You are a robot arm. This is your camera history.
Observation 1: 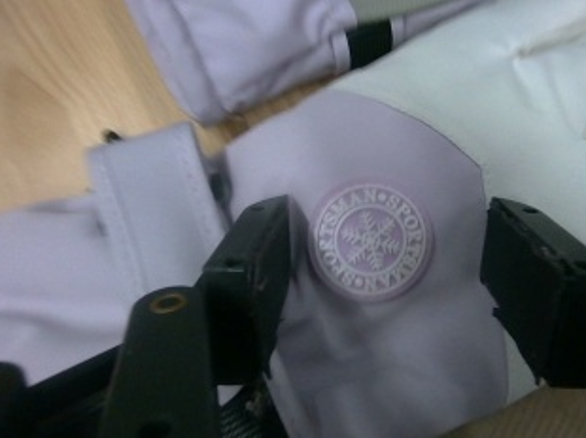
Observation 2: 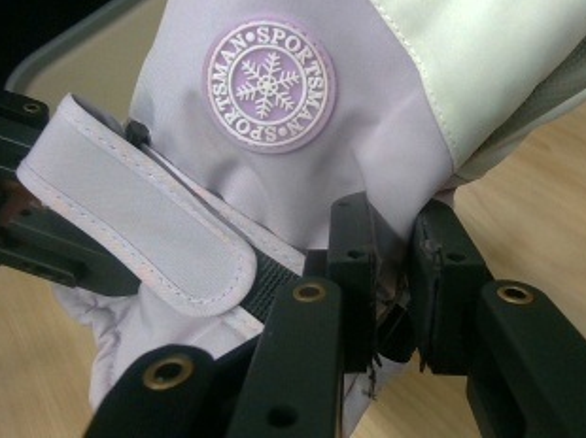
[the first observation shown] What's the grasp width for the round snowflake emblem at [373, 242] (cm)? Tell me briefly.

For the round snowflake emblem at [373, 242], the width is 2.6 centimeters.

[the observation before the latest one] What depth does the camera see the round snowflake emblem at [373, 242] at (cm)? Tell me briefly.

The round snowflake emblem at [373, 242] appears at a camera distance of 9.2 centimeters.

